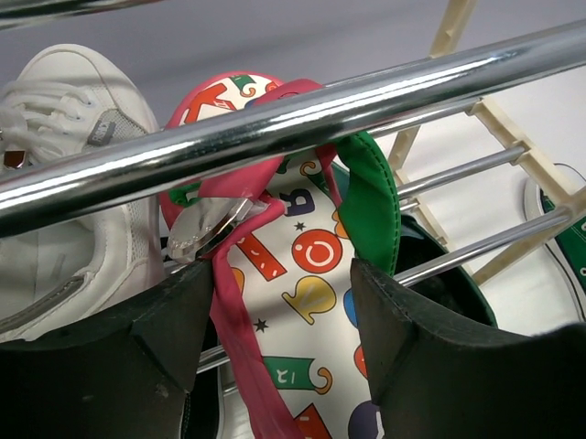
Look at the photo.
Give a pixel on a chrome rod, and its distance along the optical axis in inches.
302,114, 3.9 inches
